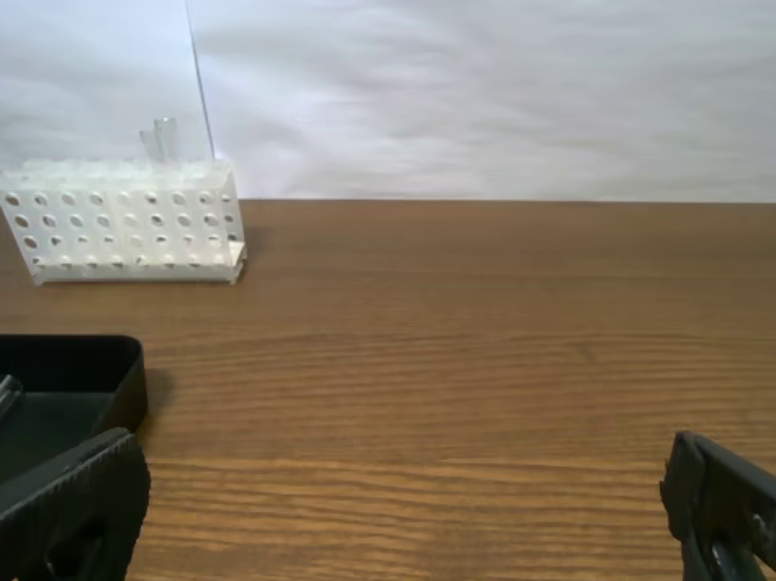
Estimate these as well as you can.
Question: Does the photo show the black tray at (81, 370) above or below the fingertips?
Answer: above

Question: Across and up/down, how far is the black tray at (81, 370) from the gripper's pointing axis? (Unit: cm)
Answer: left: 21.1; down: 12.8

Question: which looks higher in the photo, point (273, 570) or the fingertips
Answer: the fingertips

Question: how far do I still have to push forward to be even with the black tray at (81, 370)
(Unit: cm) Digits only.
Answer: 20.3

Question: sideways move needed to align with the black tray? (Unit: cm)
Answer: left: 21.1

